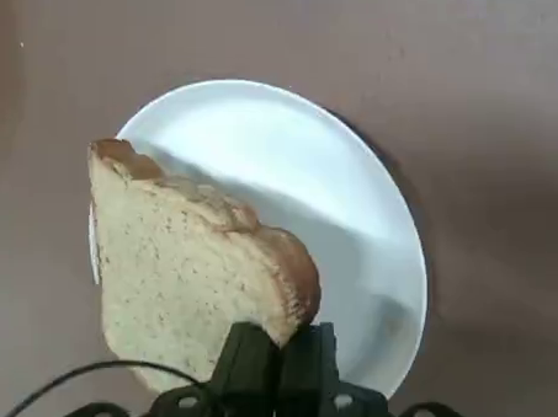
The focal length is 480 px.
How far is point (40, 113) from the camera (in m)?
0.29
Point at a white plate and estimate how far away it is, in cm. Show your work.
Location: (275, 149)
Opposite edges: (191, 85), (420, 333)
Size in the image = √((420 - 191)² + (333 - 85)²) = 338 px
Actual size ≈ 15.0 cm
Depth = focal length · actual size / size in the image = 480 · 15.0 / 338 = 21.3 cm
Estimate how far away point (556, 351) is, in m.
0.20
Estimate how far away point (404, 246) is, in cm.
19.9
